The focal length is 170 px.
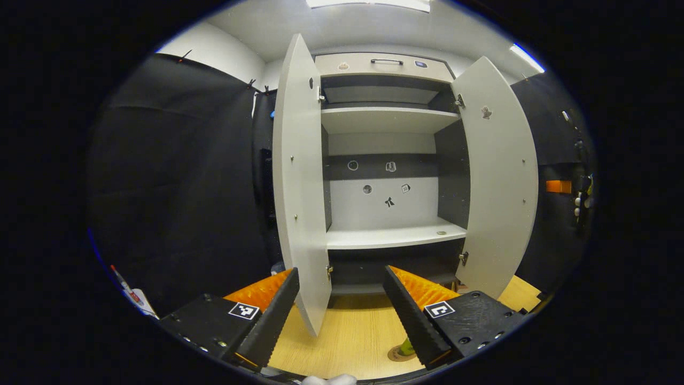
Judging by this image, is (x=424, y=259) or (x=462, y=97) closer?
(x=462, y=97)

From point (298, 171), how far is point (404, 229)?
45.8 centimetres

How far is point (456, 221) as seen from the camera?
50.8cm

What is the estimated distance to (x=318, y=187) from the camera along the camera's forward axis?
0.39 meters

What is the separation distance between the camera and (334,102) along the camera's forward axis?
0.63 meters

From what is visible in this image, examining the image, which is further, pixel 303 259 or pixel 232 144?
pixel 232 144

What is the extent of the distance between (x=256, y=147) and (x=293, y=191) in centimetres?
95.1

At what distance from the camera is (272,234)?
1060 millimetres

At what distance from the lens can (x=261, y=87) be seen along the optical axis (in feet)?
3.20

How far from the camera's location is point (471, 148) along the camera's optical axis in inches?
15.12

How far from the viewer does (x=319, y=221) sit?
0.39 m

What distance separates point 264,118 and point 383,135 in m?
0.81

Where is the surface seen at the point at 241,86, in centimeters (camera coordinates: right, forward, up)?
(-64.2, 74.6, 79.0)

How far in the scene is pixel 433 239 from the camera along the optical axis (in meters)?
0.43

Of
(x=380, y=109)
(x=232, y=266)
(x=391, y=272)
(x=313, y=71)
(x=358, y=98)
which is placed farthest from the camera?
(x=232, y=266)

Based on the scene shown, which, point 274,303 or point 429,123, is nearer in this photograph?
point 274,303

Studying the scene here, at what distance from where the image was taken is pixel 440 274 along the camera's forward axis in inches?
18.53

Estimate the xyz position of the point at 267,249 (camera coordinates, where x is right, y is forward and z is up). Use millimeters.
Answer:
(-523, 1083, -443)

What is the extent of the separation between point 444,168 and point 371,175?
0.31 metres

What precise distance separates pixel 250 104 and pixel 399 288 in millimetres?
1271

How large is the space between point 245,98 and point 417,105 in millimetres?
1025

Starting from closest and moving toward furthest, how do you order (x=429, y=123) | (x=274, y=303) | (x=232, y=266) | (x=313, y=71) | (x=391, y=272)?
(x=274, y=303) < (x=391, y=272) < (x=313, y=71) < (x=429, y=123) < (x=232, y=266)

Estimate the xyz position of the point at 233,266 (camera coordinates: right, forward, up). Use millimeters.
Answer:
(-625, 761, -471)
